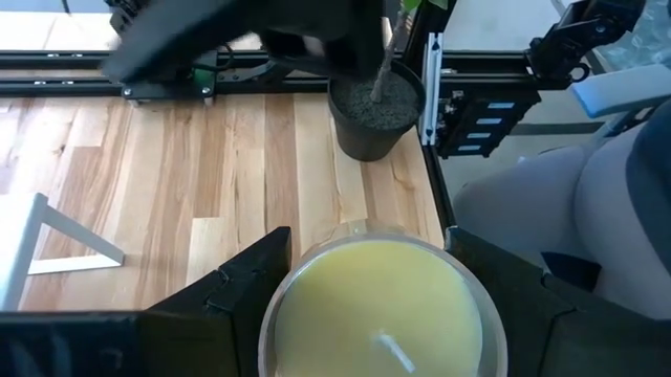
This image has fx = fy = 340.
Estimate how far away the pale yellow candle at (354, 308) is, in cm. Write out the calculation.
Physical size: about 4.0 cm
Edges: (279, 308), (476, 308)
Apparent size = 476 - 279 = 197 px
Depth = focal length * physical size / apparent size = 340 * 4.0 / 197 = 6.9 cm
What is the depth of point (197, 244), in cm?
41.0
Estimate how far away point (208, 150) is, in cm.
47.4
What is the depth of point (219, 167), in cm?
46.3
